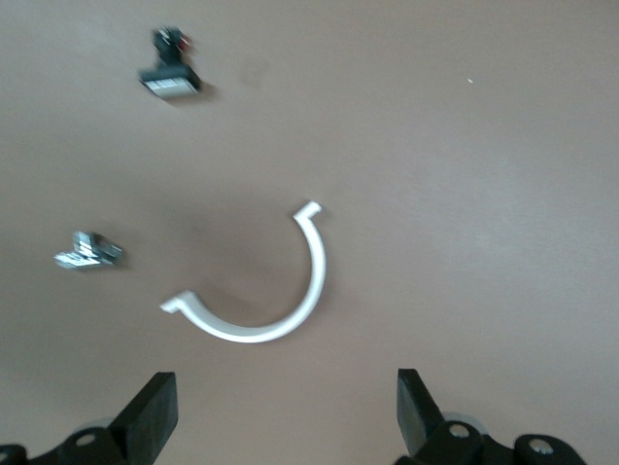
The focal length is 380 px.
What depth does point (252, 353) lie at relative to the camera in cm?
41.2

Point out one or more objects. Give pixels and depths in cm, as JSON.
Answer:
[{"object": "white curved strip", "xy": [294, 318], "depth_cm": 38.7}]

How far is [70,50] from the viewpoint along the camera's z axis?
1.290ft

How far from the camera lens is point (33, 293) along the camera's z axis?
422 mm

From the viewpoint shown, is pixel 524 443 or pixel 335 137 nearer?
pixel 524 443

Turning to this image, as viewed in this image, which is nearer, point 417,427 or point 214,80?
point 417,427

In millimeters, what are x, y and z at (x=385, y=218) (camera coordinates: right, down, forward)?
(78, -14, 387)

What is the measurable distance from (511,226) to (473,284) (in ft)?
0.231

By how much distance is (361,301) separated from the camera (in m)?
0.397

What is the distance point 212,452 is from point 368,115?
41.0 centimetres

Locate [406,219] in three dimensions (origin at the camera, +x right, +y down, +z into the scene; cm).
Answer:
(10.0, -1.3, 38.6)

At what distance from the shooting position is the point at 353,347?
1.322 ft

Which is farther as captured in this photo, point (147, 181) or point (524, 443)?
point (147, 181)

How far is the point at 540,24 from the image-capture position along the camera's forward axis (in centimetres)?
35.9

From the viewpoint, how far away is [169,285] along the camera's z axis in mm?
411

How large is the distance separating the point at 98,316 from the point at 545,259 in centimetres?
48.4

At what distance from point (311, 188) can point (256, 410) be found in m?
0.253

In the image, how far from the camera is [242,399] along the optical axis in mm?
418
